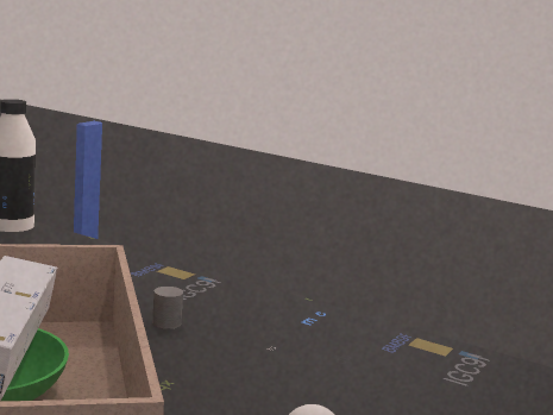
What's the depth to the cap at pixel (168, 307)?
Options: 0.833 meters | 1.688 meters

0.833 meters

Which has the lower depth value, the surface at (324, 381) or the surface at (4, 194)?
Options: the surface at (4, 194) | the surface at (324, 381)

the surface at (324, 381)

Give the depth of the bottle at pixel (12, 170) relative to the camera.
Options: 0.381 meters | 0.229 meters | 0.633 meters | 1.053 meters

1.053 meters

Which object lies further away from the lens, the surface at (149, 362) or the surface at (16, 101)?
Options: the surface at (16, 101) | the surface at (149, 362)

the surface at (16, 101)

